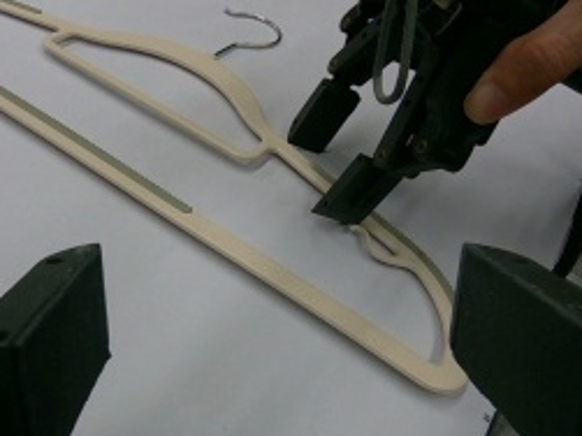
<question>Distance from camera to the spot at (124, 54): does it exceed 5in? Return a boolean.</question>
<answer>True</answer>
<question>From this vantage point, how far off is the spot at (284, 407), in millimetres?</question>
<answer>About 183mm</answer>
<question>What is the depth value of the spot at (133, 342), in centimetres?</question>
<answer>About 18.3cm</answer>
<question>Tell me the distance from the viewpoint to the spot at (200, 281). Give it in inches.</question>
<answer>About 8.3in</answer>
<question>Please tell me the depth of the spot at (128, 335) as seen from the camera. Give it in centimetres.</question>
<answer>About 18.5cm</answer>
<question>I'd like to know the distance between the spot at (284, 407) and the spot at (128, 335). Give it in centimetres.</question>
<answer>About 6.4cm</answer>
